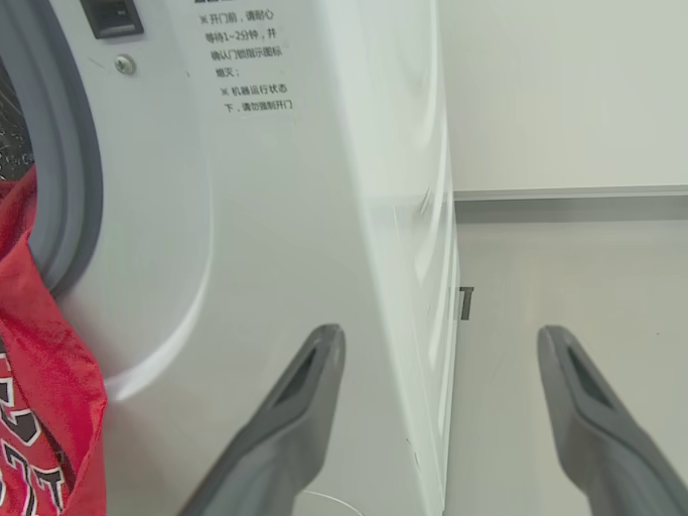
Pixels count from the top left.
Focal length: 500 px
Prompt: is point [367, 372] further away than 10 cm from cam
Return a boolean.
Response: true

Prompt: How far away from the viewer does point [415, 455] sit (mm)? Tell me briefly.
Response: Point [415, 455] appears at a camera distance of 303 mm.

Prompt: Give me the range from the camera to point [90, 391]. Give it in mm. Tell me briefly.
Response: Measured from the camera, point [90, 391] is 306 mm away.

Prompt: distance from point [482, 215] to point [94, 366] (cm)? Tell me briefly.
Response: The Euclidean distance from point [482, 215] to point [94, 366] measures 73.4 cm.

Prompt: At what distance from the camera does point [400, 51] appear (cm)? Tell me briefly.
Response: Point [400, 51] sits 31.6 cm from the camera.

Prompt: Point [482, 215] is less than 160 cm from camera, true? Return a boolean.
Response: true

